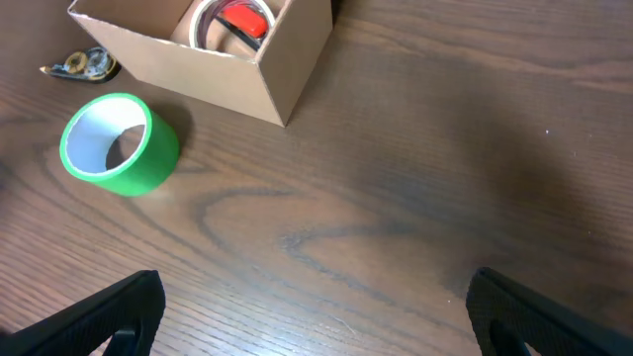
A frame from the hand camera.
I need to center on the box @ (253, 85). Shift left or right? left
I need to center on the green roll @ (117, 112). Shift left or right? left
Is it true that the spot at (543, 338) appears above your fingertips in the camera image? no
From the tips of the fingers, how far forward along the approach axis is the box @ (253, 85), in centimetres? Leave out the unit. 19.6
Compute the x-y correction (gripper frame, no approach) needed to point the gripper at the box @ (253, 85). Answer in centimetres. left by 5.0 / up by 3.0
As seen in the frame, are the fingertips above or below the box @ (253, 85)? below
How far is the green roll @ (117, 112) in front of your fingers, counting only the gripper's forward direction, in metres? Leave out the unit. 0.241
